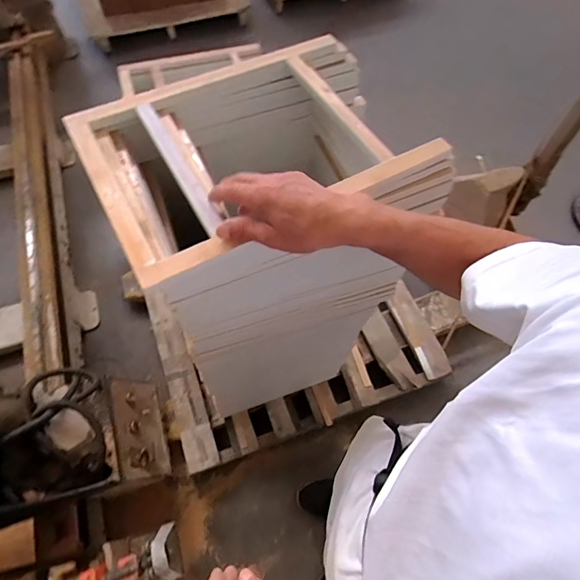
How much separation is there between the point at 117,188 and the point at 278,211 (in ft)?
0.66

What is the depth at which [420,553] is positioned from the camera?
0.30 metres

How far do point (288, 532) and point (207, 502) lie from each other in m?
0.29

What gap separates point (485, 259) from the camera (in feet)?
1.27

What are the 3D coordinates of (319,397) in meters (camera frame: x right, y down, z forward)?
(0.104, 0.380, 1.394)

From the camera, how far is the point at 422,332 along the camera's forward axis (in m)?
1.53

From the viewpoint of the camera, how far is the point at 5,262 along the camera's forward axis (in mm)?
1754

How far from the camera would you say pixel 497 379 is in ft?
0.84

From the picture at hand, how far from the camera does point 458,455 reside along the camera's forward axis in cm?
27.9

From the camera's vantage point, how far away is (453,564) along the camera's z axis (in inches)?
9.98

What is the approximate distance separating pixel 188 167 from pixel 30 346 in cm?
112.6

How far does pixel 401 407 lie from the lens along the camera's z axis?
142.9cm

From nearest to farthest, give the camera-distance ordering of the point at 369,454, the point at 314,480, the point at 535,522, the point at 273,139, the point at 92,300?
the point at 535,522 → the point at 369,454 → the point at 273,139 → the point at 314,480 → the point at 92,300

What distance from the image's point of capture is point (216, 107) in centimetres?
62.0

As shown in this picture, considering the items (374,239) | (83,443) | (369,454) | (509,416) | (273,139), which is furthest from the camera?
(83,443)

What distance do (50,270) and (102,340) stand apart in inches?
13.13

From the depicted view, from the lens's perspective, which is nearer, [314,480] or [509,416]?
[509,416]

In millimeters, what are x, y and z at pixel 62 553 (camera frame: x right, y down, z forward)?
(-576, 667, 996)

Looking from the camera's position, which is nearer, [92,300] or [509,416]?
[509,416]

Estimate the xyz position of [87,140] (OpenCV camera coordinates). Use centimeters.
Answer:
(-24.5, -18.1, 47.7)

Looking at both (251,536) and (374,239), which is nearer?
(374,239)

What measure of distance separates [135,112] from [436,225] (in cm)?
39.8

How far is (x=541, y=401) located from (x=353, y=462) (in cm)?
35.9
